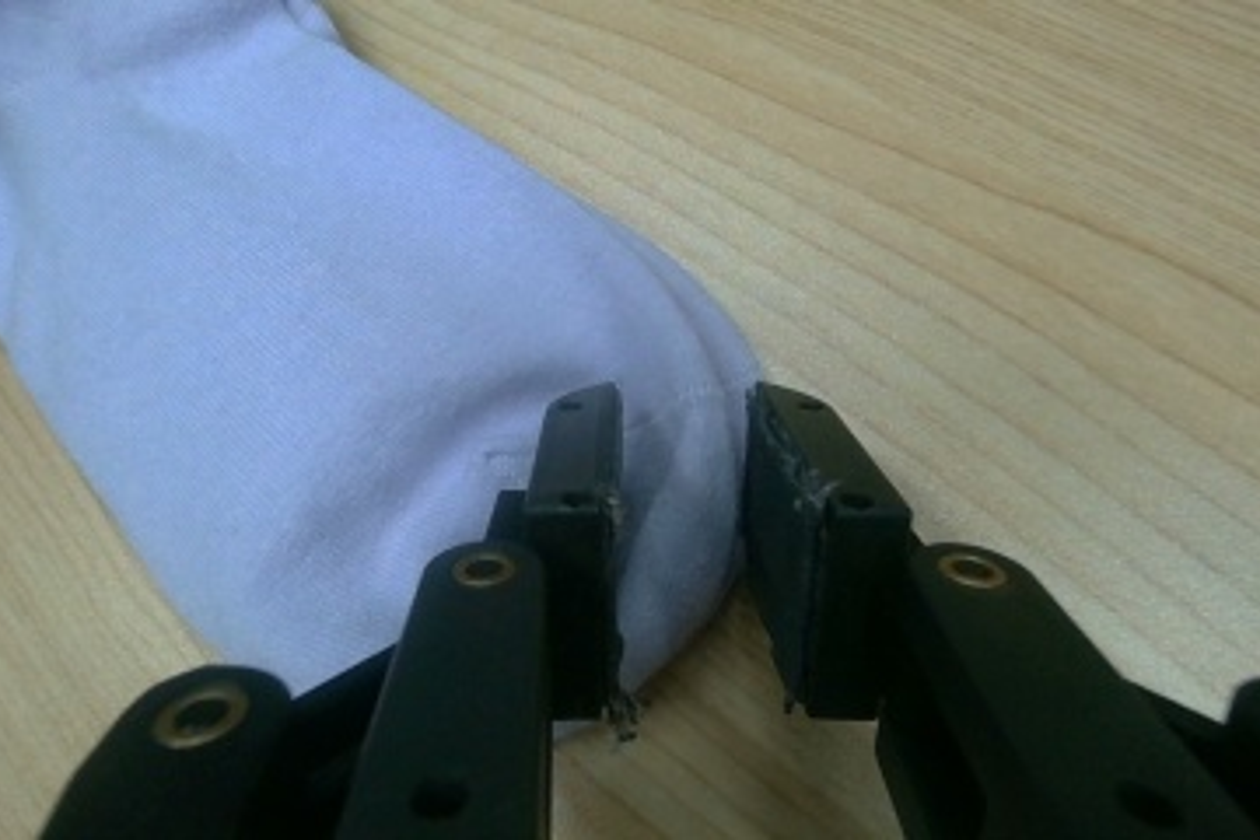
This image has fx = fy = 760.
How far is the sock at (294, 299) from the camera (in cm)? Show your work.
Actual size ≈ 8.0 cm
Edges: (127, 535), (429, 109)
Size in pixels = sqrt((429 - 127)^2 + (535 - 109)^2) = 522 px
Depth = focal length * actual size / size in pixels = 760 * 8.0 / 522 = 11.6 cm
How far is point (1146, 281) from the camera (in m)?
0.12
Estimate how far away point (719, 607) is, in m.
0.09
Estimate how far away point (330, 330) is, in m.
0.10
